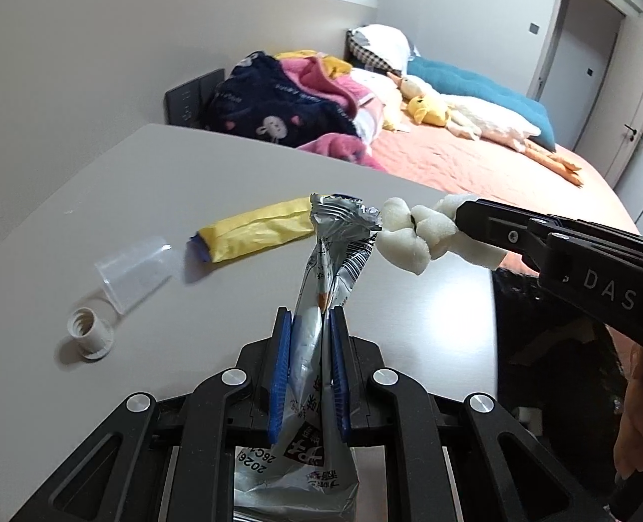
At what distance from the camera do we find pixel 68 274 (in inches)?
8.12

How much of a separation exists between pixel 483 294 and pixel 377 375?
8.78 inches

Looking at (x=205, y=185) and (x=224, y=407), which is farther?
(x=205, y=185)

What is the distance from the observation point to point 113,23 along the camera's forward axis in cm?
23.6

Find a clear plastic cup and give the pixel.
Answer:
[135,272]

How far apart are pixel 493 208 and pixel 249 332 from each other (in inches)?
6.66

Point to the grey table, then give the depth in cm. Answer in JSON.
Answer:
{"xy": [60, 211], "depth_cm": 25.3}

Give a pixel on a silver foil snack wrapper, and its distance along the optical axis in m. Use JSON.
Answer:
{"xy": [336, 251], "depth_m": 0.125}

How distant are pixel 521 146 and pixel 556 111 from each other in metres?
2.959

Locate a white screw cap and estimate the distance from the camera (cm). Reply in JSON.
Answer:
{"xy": [90, 334], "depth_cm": 15.5}

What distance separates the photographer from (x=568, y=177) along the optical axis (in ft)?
3.920

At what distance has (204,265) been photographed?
237 millimetres

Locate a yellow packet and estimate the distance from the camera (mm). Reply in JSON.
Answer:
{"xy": [261, 229], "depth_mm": 249}

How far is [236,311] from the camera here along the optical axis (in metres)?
0.215

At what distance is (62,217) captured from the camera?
248 millimetres

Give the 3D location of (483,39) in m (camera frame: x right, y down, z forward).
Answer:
(1.450, -1.919, 1.917)

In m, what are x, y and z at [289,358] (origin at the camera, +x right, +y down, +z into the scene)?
(-0.011, 0.034, 0.104)

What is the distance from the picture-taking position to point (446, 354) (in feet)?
0.697

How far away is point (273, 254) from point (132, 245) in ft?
0.426

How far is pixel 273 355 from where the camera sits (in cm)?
8.9

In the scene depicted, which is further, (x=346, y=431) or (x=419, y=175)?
(x=419, y=175)

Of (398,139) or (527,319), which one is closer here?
(527,319)
